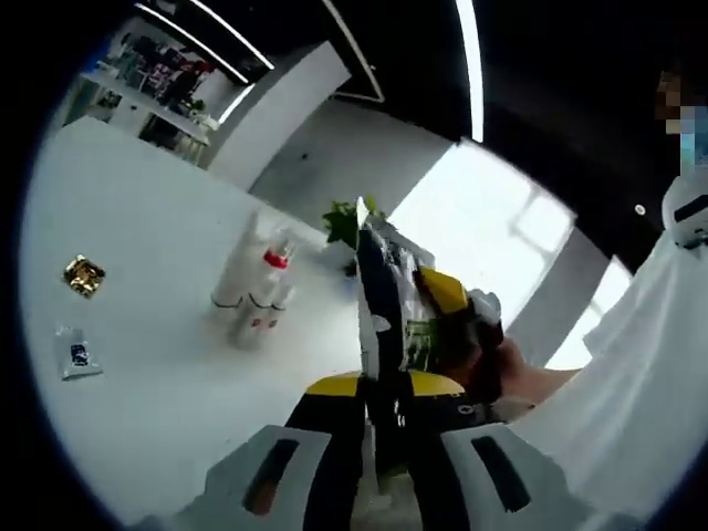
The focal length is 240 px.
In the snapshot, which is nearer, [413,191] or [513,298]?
[513,298]

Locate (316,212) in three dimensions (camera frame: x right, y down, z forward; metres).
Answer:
(-0.761, -0.751, 2.821)

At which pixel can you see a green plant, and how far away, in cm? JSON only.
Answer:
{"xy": [345, 224], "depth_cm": 104.5}

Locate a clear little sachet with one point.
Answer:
(77,352)

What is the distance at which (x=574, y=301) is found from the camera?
176.9 cm

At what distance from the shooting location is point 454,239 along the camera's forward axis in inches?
91.66

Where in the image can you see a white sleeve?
(631, 365)

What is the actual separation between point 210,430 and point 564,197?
3.15m

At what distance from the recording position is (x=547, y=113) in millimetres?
1454

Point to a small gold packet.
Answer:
[84,276]

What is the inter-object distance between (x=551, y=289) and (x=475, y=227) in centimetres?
105.0

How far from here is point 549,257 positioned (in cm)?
198.0

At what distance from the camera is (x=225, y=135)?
1.89 metres

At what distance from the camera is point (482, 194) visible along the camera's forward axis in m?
2.29

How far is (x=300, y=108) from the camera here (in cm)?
223.6

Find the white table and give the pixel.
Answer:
(166,376)

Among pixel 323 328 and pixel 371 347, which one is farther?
pixel 323 328

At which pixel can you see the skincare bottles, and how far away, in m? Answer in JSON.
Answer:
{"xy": [257, 290], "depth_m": 0.269}

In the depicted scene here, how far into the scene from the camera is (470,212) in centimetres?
231.2

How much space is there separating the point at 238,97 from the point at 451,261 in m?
5.31

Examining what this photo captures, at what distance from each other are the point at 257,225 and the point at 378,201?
248.8 centimetres

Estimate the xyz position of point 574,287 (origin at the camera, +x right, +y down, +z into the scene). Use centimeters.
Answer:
(205.7, 15.1, 179.4)

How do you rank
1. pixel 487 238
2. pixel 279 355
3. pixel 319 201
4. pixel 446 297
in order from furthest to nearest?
pixel 319 201, pixel 487 238, pixel 279 355, pixel 446 297
